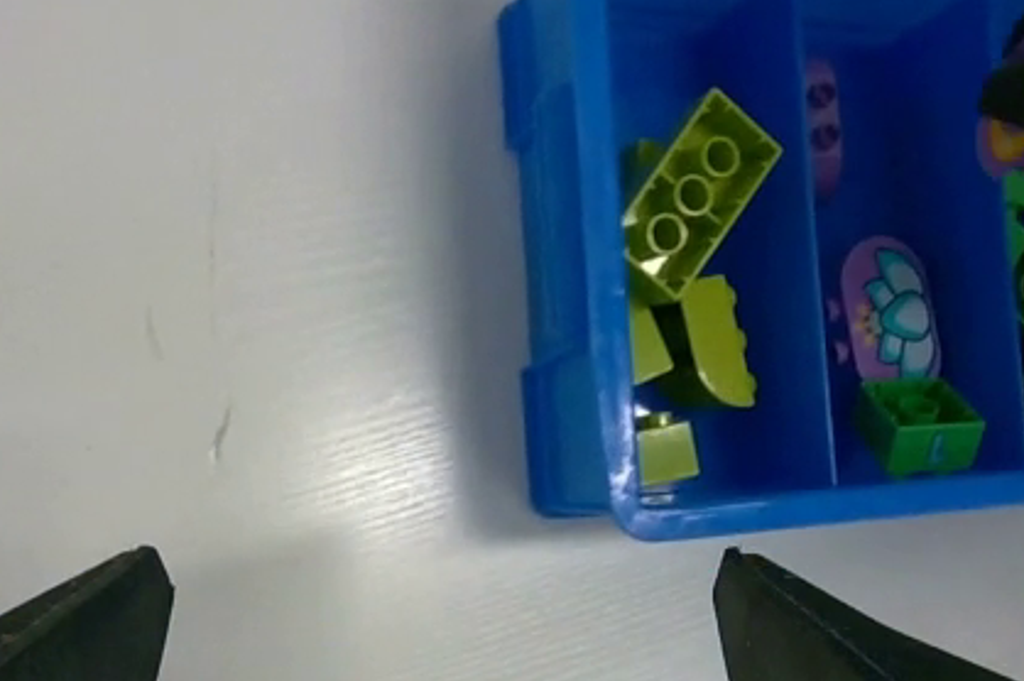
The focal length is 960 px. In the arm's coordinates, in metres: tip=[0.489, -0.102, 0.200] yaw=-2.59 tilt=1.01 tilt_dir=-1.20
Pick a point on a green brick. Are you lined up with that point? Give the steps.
Green brick: pixel (721, 158)
Spot straight below the gripper: (313, 567)
Gap right in the image ≈ 0.126 m
Gap up in the image ≈ 0.135 m
Image right, in the arm's axes = (cos(yaw), sin(yaw)) = (cos(-2.59), sin(-2.59)) = (-0.852, -0.524)
Image up, in the arm's axes = (-sin(yaw), cos(yaw)) = (0.524, -0.852)
Move = gap right × image right + gap up × image up = 0.126 × (-0.852, -0.524) + 0.135 × (0.524, -0.852) = (-0.037, -0.181) m
New position = tip + move = (0.489, -0.102) + (-0.037, -0.181) = (0.452, -0.283) m
Distance to move = √((-0.037)² + (-0.181)²) = 0.185 m
Lined up (within 0.02 m)? 0.185 ≥ 0.02, so no
